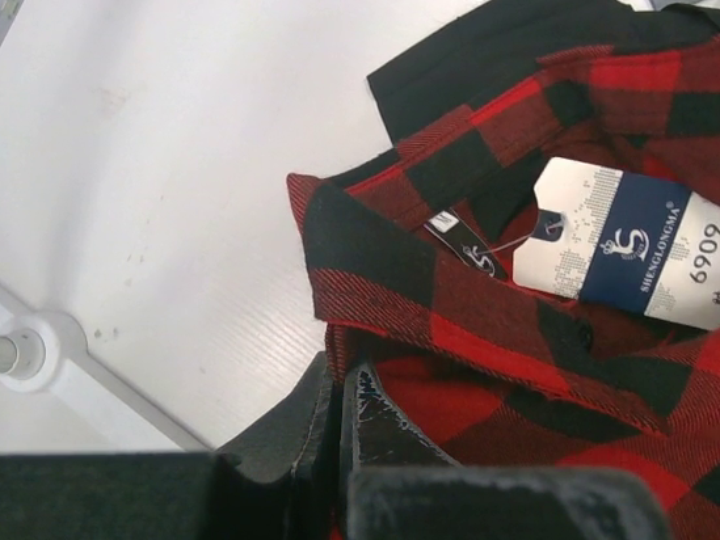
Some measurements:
How far away from the viewer does the point at column 668, row 311 sit? A rough figure will do. Write numbers in words.
Answer:
eighteen centimetres
In this photo, does the point at column 125, row 278 lie less than 80 centimetres from the point the shot was taken from? Return a boolean.
Answer:
true
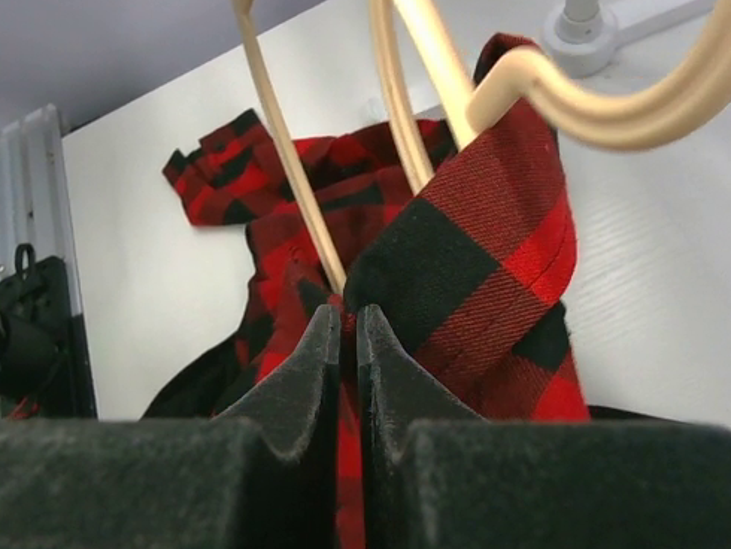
How far away from the viewer does the point at column 416, row 246 sit? A rough figure will do. Write numbers in words.
Answer:
fourteen centimetres
In this photo, does the point at column 325, row 542 lie less than 4 centimetres from the point the shot was taken from? Return a boolean.
Answer:
false
